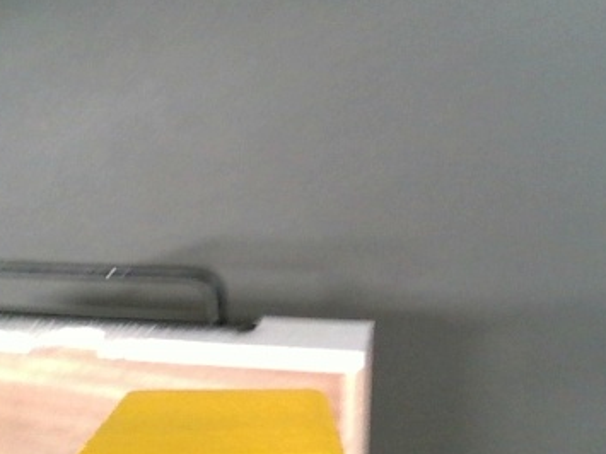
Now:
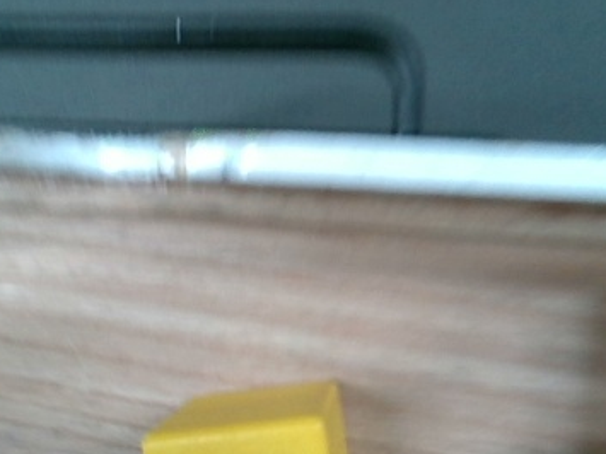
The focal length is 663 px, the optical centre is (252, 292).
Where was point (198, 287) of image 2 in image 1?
[137, 378]
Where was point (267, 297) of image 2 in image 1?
[171, 382]
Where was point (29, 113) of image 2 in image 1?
[47, 249]
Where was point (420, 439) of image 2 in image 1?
hidden
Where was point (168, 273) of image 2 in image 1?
[121, 371]
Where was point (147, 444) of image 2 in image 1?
out of view
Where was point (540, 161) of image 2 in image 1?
[246, 352]
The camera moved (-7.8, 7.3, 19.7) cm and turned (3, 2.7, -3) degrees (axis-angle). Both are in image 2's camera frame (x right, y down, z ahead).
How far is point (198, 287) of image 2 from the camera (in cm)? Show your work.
Match in image 1: (137, 378)
Lens distortion: small
With the camera's turn undone = (137, 378) rotated by (-3, -2.7, 3) degrees = (98, 407)
Parallax in y = 407 − 287 = 120 px
Pixels from centre = 407 − 292 = 115 px
Depth = (focal length × move down − pixels from centre × move ahead) ÷ parallax = (663 × 7.3 − 115 × 19.7) ÷ 120 = (4839.9 − 2265.5) ÷ 120 = 2574.4 ÷ 120 = 21.5 cm
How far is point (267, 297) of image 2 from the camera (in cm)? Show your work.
Match in image 1: (171, 382)
Lens distortion: small
With the camera's turn undone = (171, 382) rotated by (-3, -2.7, 3) degrees = (133, 413)
Parallax in x = 133 − 267 = -134 px
Pixels from centre = 133 − 252 = -119 px
Depth = (focal length × move right − pixels from centre × move ahead) ÷ parallax = (663 × (-7.8) − (-119) × 19.7) ÷ (-134) = (-5171.4 − (-2344.3)) ÷ (-134) = -2827.1 ÷ (-134) = 21.1 cm
